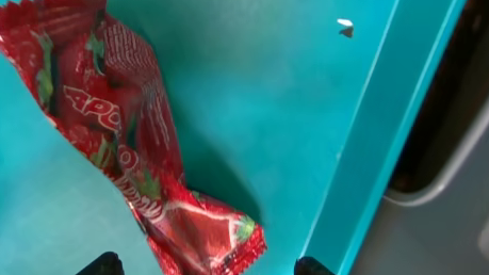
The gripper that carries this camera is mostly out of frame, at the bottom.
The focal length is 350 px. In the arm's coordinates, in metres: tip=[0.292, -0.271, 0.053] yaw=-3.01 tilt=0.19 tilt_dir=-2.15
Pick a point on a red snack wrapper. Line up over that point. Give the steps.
Red snack wrapper: at (84, 62)
Going straight down, the gripper lands at: (195, 214)
Gap right in the image ≈ -0.030 m
Gap up in the image ≈ 0.054 m
Image right, in the arm's axes = (cos(yaw), sin(yaw)) = (cos(-3.01), sin(-3.01)) = (-0.991, -0.131)
Image up, in the arm's axes = (-sin(yaw), cos(yaw)) = (0.131, -0.991)
Move = gap right * image right + gap up * image up = -0.030 * (-0.991, -0.131) + 0.054 * (0.131, -0.991) = (0.037, -0.050) m
New position = tip + move = (0.292, -0.271) + (0.037, -0.050) = (0.329, -0.321) m
Length of the move = sqrt(0.037^2 + (-0.050)^2) = 0.062 m
Lined up before moving (within 0.02 m)? 0.062 >= 0.02, so no
